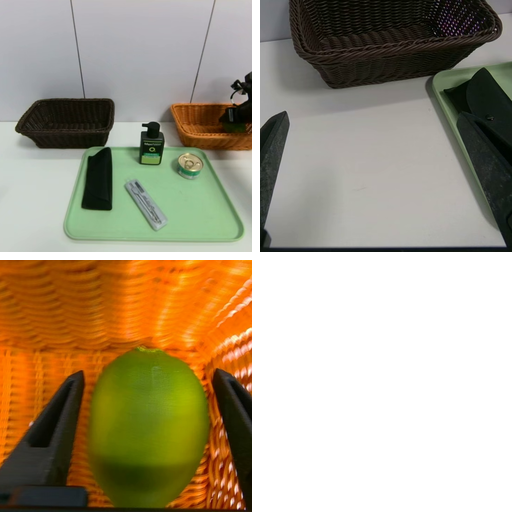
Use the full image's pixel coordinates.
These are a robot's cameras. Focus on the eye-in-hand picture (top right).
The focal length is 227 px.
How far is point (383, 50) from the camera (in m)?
0.290
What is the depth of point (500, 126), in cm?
29.7
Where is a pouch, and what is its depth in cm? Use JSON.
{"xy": [502, 115], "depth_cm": 30.4}
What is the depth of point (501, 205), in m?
0.084
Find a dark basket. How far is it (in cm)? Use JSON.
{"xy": [390, 46], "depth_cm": 29.6}
